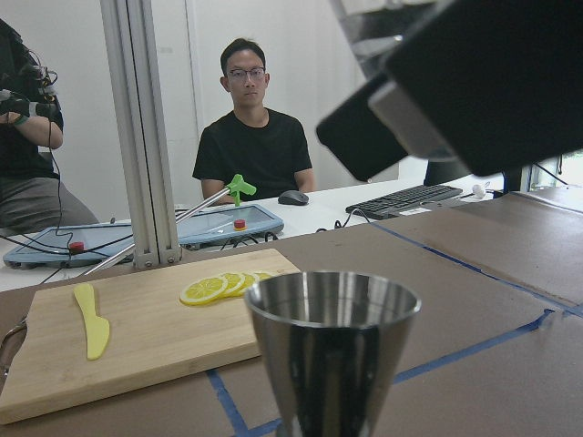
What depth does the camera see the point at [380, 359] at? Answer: 12.4 centimeters
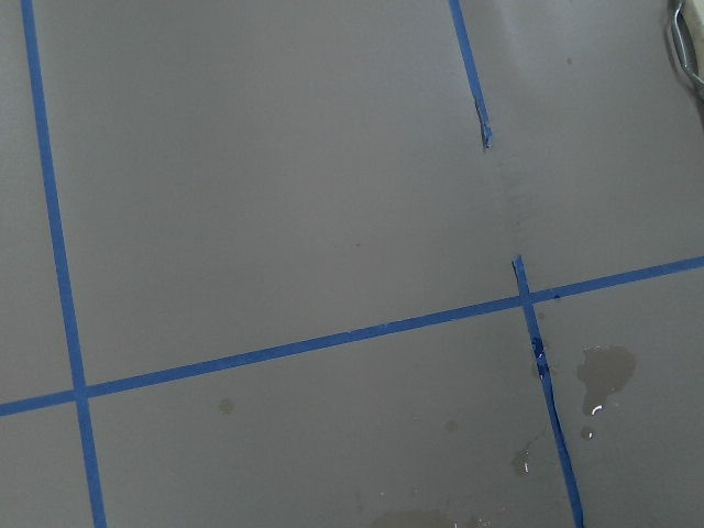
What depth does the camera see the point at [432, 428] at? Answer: 45.7 centimeters
